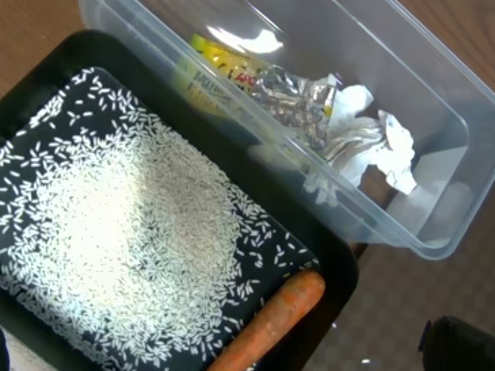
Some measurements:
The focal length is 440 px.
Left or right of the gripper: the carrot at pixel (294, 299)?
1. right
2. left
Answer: 1. right
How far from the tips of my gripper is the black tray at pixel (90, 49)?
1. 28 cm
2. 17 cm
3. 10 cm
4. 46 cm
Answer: 1. 28 cm
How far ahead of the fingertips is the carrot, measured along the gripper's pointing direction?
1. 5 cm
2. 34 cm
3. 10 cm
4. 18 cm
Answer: 4. 18 cm
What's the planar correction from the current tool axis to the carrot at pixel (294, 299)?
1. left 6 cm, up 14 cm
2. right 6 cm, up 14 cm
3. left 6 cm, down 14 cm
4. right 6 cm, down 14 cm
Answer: 4. right 6 cm, down 14 cm
